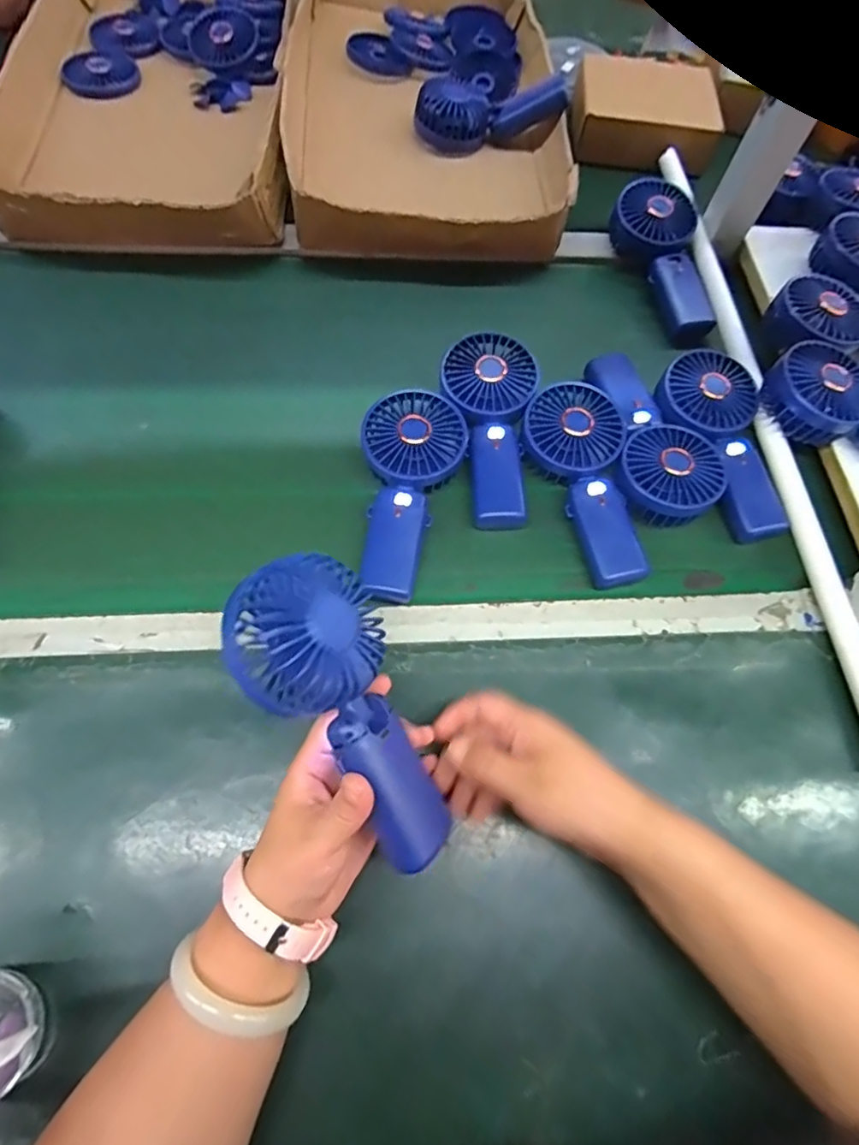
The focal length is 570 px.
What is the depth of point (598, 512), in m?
0.465
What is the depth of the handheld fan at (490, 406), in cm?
50.6
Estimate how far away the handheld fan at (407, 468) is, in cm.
47.4
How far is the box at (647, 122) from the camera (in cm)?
67.4
